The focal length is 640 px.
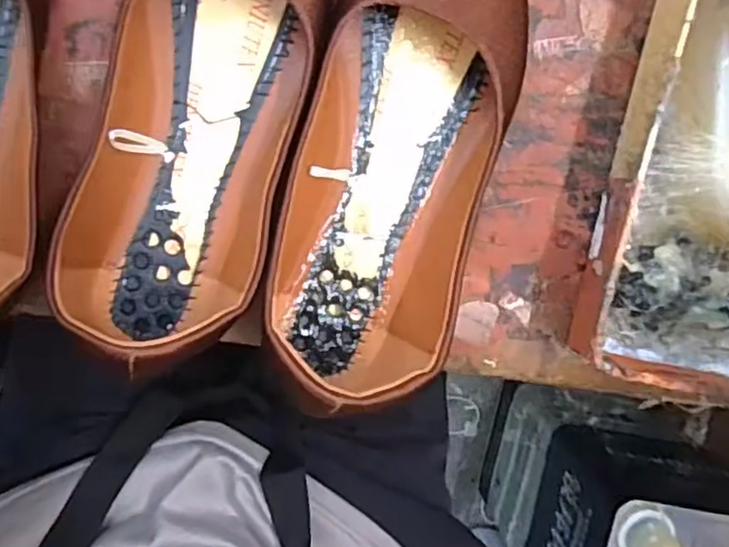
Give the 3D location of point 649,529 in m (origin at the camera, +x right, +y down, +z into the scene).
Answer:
(0.313, 0.281, 0.831)

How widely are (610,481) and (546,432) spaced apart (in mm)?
118

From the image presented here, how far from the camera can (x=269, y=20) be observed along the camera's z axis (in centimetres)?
27.6

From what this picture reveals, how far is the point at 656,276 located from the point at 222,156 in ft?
0.69

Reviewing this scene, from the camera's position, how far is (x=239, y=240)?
289 millimetres

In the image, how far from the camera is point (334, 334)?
31.4 centimetres

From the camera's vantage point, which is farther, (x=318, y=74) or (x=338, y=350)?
(x=338, y=350)

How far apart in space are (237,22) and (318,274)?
12.4 centimetres

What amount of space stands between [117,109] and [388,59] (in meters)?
0.13

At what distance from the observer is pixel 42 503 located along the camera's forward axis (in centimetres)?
38.8

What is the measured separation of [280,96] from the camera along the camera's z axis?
0.925 feet

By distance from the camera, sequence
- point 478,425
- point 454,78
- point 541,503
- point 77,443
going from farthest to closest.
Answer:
point 478,425, point 541,503, point 77,443, point 454,78

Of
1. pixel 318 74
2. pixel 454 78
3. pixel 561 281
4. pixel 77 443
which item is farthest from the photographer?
pixel 77 443

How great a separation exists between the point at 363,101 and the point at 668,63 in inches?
5.09

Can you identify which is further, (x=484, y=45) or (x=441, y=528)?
(x=441, y=528)

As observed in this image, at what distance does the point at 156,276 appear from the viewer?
0.29 metres

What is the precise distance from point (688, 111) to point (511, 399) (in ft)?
2.82

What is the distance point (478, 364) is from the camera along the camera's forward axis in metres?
0.35

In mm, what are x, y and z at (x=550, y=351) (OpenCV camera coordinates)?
(90, 36, 347)

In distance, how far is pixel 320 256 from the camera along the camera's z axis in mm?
304

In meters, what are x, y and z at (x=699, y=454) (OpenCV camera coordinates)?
(0.470, 0.249, 1.051)

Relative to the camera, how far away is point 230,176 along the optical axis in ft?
0.95

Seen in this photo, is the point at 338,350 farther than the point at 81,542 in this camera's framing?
No
